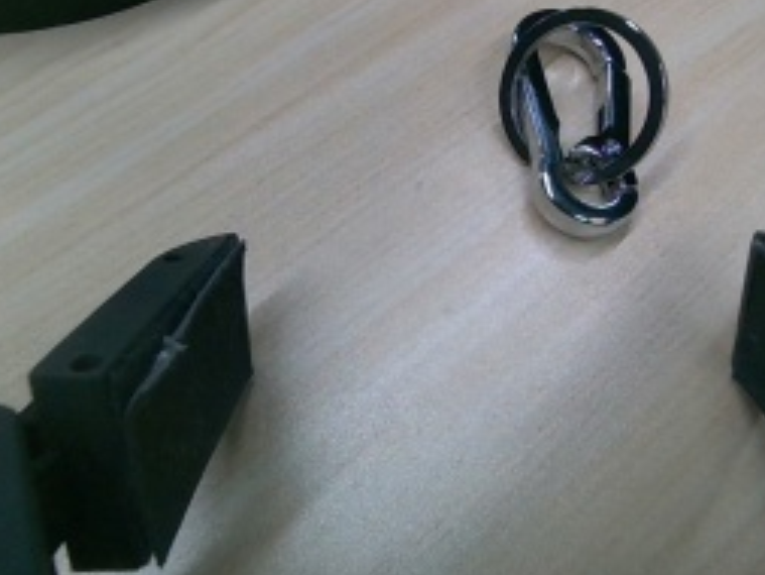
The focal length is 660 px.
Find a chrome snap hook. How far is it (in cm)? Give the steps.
Position in the image: (588, 167)
Endpoints: (499, 97), (653, 142)
Apparent size = sqrt((653 - 499)**2 + (142 - 97)**2) = 160 px
Actual size ~ 2.9 cm
Distance from the camera = focal length * actual size / apparent size = 660 * 2.9 / 160 = 12.0 cm
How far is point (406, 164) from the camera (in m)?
0.122
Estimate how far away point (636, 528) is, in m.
0.092
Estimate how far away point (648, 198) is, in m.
0.119
